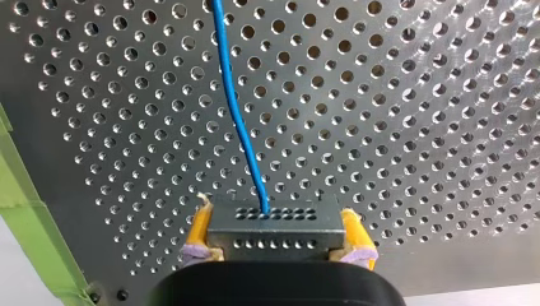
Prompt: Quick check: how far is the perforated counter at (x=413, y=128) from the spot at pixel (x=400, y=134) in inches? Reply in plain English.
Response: distance from the perforated counter at (x=413, y=128) to the spot at pixel (x=400, y=134) is roughly 0.4 in

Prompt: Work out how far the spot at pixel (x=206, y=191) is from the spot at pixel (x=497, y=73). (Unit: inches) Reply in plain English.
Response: Measured in 3D, the distance from the spot at pixel (x=206, y=191) to the spot at pixel (x=497, y=73) is 8.9 in.

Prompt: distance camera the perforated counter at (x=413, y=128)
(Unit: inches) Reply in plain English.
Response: The distance between the camera and the perforated counter at (x=413, y=128) comes out to 10.9 in.

